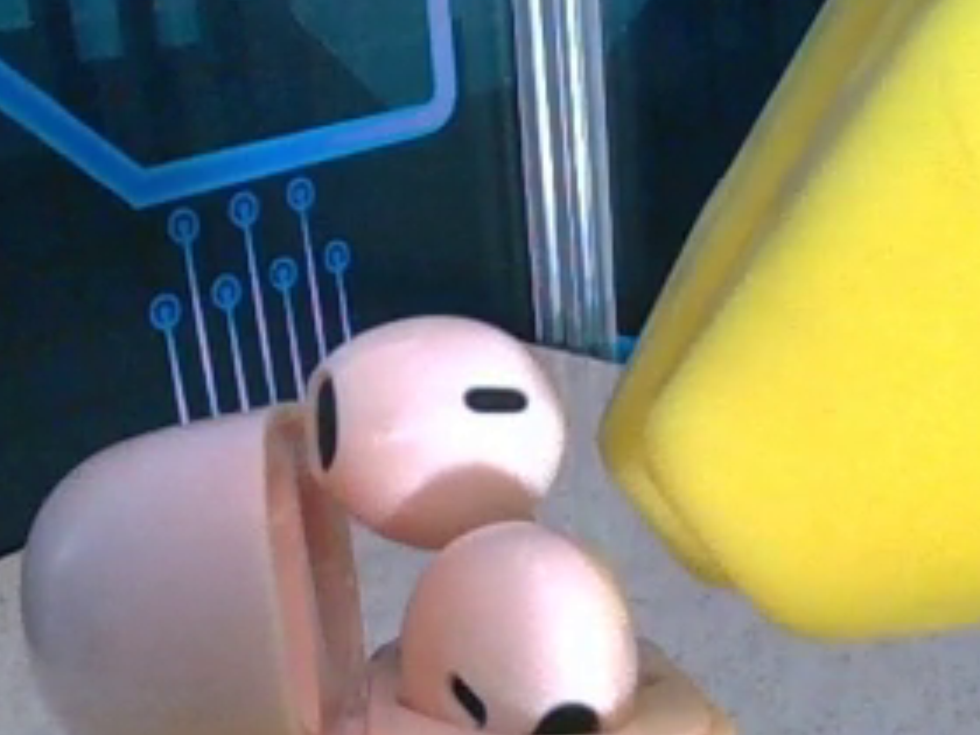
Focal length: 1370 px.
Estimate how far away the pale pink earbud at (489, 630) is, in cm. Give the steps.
True span ~ 1.2 cm
Endpoints: (404, 630), (631, 630)
Span in pixels = 631 - 404 = 227 px
Depth = focal length * true span / span in pixels = 1370 * 1.2 / 227 = 7.2 cm
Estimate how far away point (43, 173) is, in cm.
61.1
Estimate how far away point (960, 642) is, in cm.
49.5
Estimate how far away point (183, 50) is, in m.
0.655
